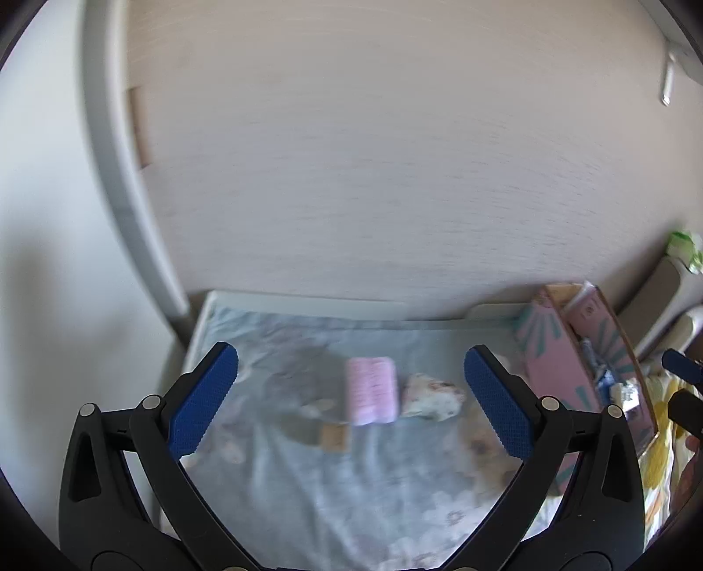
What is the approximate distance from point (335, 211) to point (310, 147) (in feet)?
0.25

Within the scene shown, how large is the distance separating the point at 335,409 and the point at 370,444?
0.189 ft

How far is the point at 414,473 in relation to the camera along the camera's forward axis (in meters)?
0.23

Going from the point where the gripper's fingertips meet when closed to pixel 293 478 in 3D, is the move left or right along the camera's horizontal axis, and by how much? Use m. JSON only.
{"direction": "left", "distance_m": 0.061}

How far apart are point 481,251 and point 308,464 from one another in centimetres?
30.6

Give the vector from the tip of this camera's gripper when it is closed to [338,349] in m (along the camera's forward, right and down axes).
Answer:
(0.210, -0.016, 0.055)

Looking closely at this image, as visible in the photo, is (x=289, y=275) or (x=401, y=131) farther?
(x=289, y=275)

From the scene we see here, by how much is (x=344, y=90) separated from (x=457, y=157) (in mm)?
122

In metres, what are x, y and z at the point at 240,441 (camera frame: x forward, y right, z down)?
(0.242, -0.124, 0.179)

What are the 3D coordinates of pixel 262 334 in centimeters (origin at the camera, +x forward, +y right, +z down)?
(34.2, -12.0, 7.3)

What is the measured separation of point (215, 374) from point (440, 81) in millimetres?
260

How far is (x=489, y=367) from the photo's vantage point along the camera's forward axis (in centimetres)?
8.4

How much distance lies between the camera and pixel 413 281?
335mm

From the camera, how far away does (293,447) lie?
247 millimetres

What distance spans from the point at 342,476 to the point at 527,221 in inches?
13.38

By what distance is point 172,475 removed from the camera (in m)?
0.04

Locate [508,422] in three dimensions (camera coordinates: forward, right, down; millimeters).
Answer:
(66, 50, 45)

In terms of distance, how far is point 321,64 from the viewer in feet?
0.60

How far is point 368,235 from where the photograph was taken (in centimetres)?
30.4

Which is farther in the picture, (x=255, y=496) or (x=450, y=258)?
(x=450, y=258)

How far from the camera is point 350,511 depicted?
0.20 meters

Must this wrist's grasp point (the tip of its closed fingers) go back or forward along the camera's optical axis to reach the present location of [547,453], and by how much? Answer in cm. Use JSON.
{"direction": "back", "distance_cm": 8.6}

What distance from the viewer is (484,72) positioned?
0.16 meters

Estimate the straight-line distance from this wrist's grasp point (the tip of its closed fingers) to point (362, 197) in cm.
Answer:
18.8

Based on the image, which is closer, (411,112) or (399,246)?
(411,112)
